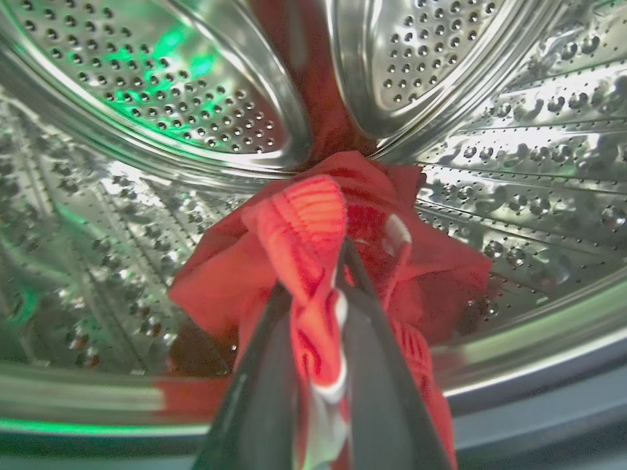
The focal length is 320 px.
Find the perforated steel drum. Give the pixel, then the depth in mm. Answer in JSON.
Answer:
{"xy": [554, 150], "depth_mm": 246}

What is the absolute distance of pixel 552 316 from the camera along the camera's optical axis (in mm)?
137

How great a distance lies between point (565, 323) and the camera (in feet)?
0.431

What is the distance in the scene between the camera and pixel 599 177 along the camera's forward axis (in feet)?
0.701

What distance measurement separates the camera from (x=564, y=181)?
23.3 cm

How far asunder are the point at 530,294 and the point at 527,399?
0.366 feet

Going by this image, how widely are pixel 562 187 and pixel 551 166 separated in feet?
0.068

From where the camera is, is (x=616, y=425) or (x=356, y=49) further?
(x=356, y=49)

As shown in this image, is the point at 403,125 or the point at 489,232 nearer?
the point at 489,232

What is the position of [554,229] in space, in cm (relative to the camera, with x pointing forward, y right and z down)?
(22.5, 17.7, -0.4)

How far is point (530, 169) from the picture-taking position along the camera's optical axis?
0.254 meters

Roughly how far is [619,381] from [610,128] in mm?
204

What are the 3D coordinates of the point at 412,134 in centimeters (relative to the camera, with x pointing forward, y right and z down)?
(35.5, 11.2, -11.4)

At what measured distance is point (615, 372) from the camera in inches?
4.20

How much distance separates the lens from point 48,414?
0.117 meters

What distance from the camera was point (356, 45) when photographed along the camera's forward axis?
0.297 meters

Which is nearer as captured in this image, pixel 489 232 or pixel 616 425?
pixel 616 425

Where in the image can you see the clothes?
(305, 215)
